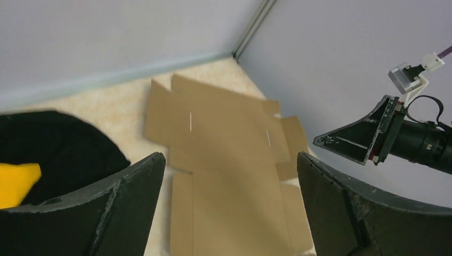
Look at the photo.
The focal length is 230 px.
Q1. If you read the photo like a line of English text, does the black cloth at <47, 138> come before or after the middle?
1) before
2) after
A1. 1

Q2. If a pan meant to centre the black cloth at <47, 138> went the right way but far too far, which edge of the view would the black cloth at <47, 138> drift toward, right or left?
1) right
2) left
A2. 1

